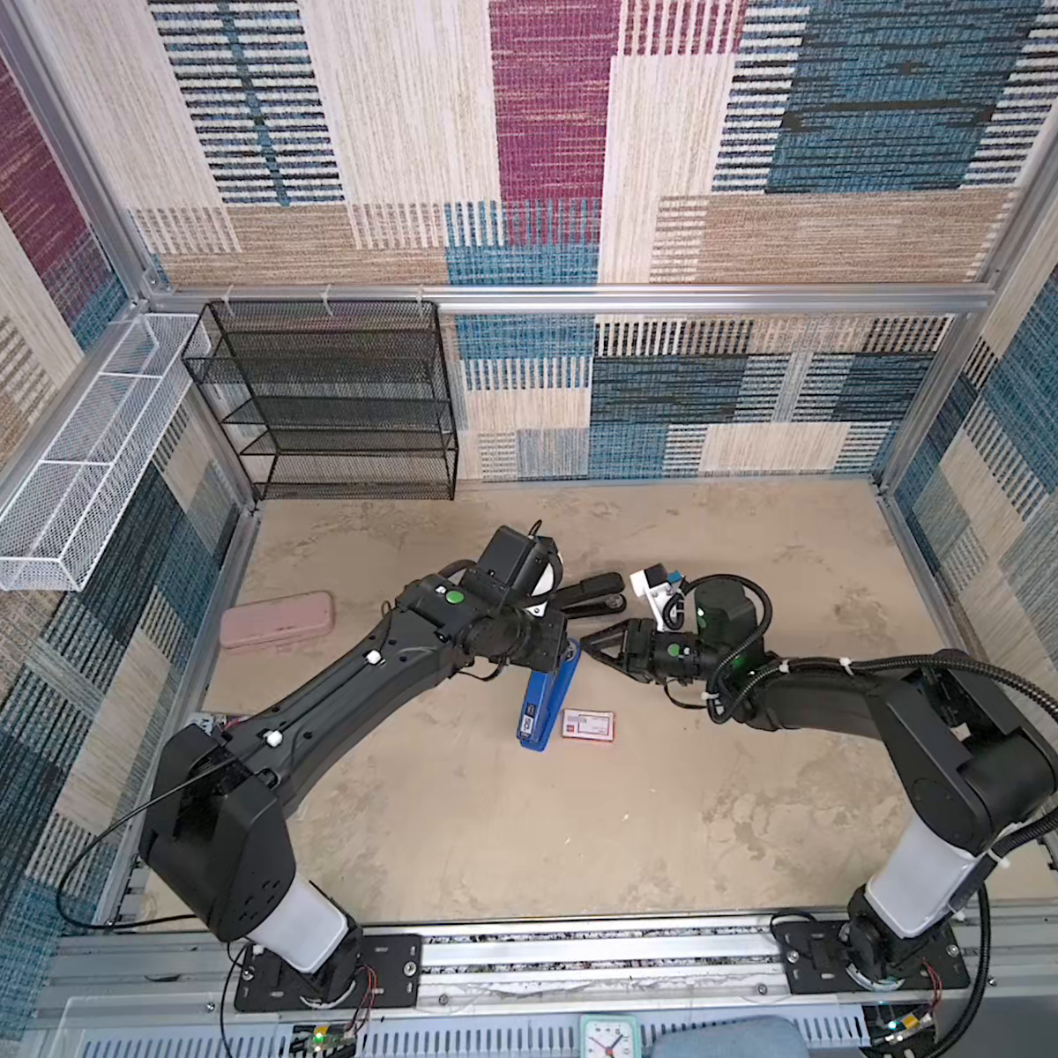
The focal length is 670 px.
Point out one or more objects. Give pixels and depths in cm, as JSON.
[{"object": "aluminium mounting rail", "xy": [71, 969], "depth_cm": 76.4}, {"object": "white wire mesh basket", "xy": [48, 539], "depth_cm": 70.8}, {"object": "black wire shelf rack", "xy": [320, 400], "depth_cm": 113.1}]
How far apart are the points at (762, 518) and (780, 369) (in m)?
0.262
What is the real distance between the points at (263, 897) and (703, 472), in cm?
103.9
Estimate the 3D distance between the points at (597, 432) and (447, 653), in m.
0.731
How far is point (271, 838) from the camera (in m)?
0.436
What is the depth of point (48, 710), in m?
0.764
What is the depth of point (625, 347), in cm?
107.6
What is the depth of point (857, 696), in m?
0.573
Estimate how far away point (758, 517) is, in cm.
120.9
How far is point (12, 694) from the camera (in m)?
0.713
